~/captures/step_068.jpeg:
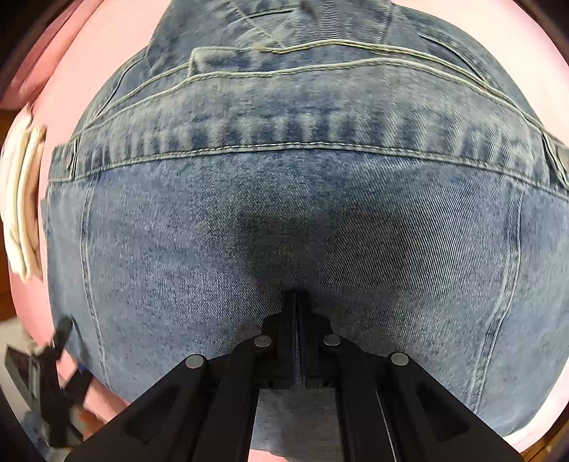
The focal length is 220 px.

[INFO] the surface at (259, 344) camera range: 7.6 cm
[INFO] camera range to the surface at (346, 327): 12.1 cm
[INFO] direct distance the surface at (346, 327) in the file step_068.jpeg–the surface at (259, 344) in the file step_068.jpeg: 6.7 cm
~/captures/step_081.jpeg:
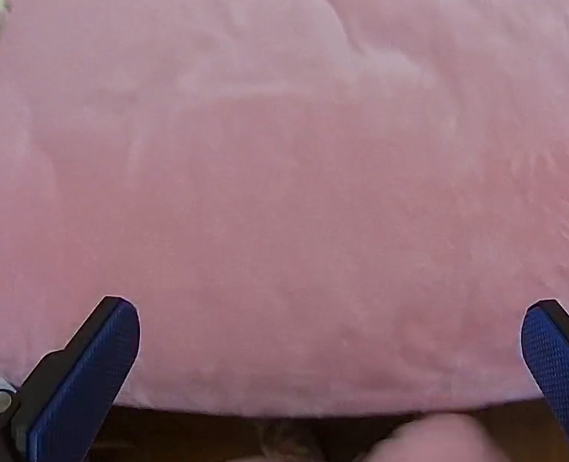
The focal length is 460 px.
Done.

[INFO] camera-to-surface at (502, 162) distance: 43.2 cm
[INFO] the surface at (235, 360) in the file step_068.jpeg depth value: 6.8 cm
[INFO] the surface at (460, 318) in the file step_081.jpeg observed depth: 41.4 cm
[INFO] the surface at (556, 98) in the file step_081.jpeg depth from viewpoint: 42.7 cm
